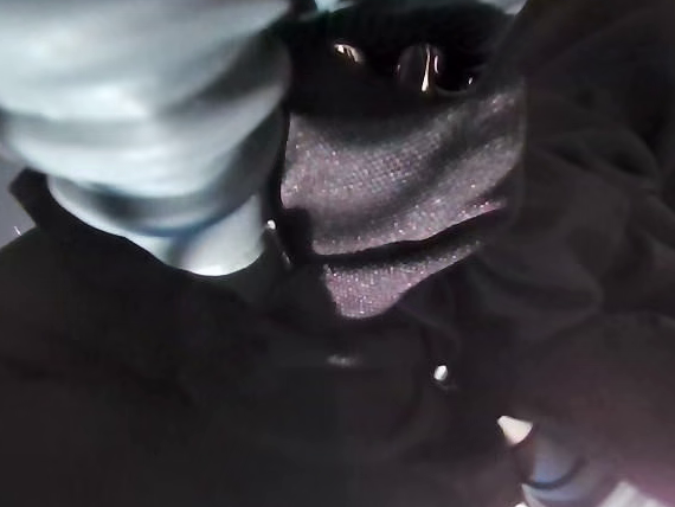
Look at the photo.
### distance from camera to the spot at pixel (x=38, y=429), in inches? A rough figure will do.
3

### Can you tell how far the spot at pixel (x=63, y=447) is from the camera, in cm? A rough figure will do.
8

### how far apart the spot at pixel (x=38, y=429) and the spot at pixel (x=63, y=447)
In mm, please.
7

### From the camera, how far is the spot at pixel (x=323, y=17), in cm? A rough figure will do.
6

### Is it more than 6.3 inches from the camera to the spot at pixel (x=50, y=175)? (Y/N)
N

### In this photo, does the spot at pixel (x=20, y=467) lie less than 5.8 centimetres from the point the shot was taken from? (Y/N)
N

